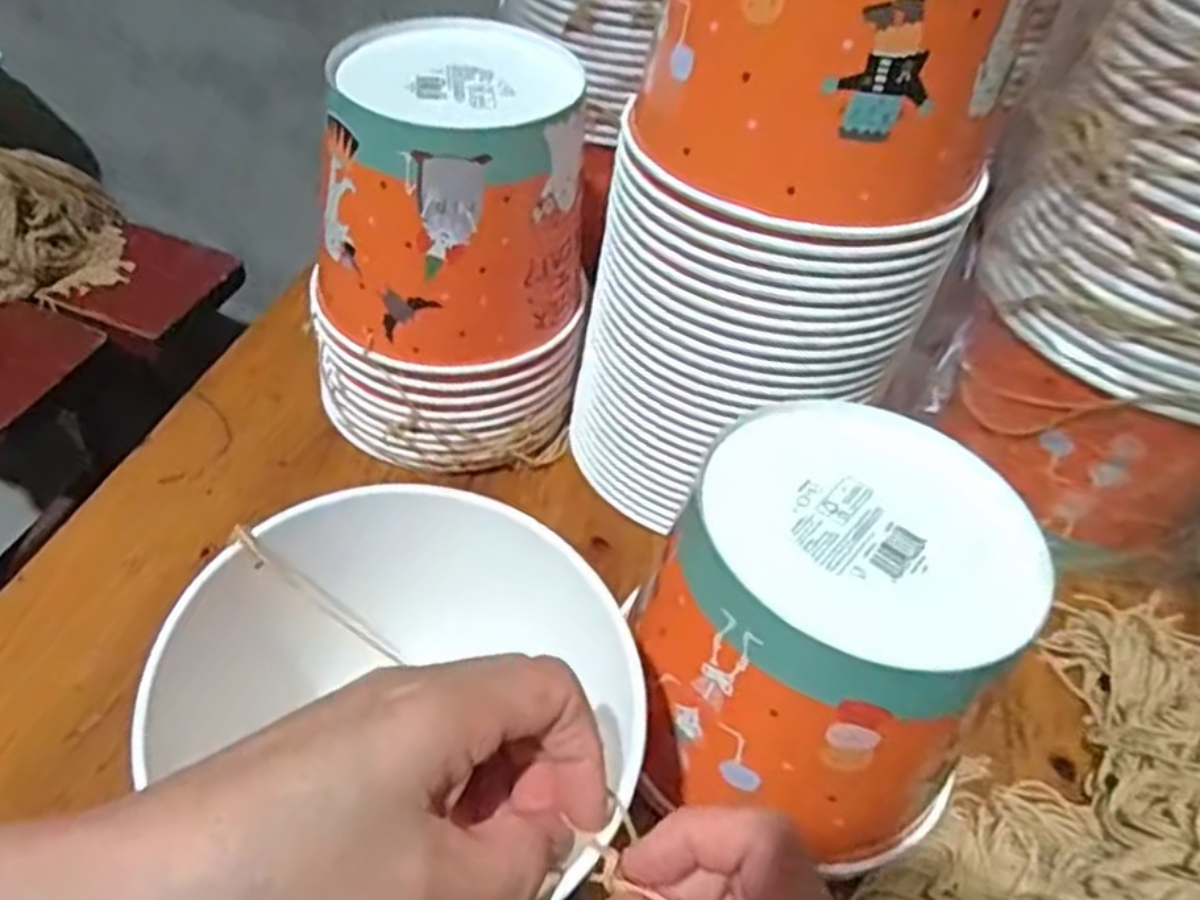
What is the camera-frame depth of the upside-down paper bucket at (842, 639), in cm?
38.0
